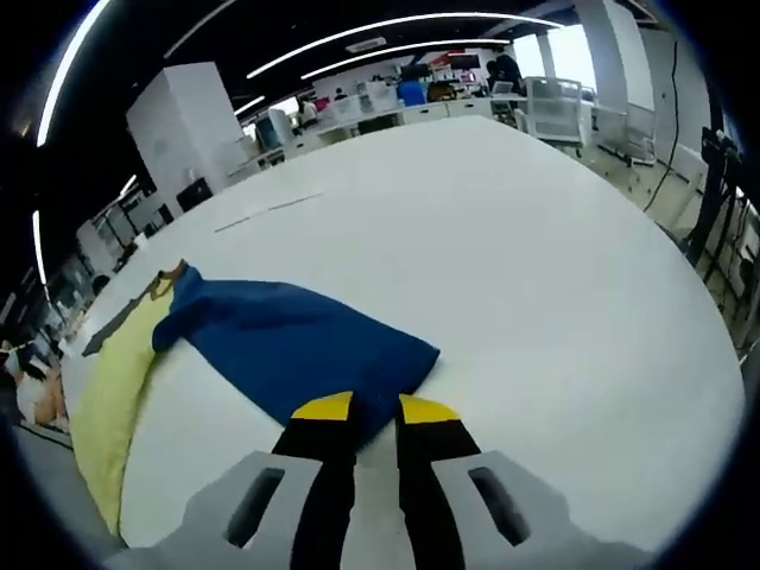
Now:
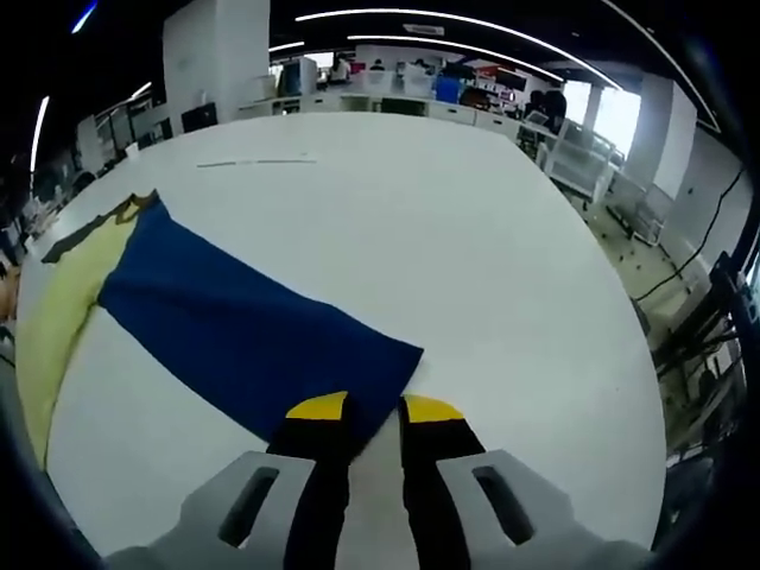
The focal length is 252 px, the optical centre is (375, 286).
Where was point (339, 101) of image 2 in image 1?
[318, 139]
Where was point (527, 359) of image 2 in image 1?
[561, 282]
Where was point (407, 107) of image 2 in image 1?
[383, 122]
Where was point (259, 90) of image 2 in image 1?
[241, 153]
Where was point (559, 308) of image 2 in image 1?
[575, 235]
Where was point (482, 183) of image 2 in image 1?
[473, 162]
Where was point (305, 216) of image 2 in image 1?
[330, 237]
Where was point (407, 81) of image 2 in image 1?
[373, 99]
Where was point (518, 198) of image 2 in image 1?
[508, 163]
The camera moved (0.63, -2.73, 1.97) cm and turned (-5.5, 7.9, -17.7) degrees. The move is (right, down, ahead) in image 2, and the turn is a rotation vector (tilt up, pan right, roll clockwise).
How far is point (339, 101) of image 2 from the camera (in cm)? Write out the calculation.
In image 1: (318, 139)
Lens distortion: too large to triangulate
Depth ≈ 178.7 cm
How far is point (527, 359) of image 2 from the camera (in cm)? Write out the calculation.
In image 1: (561, 282)
Lens distortion: too large to triangulate
Depth ≈ 13.6 cm
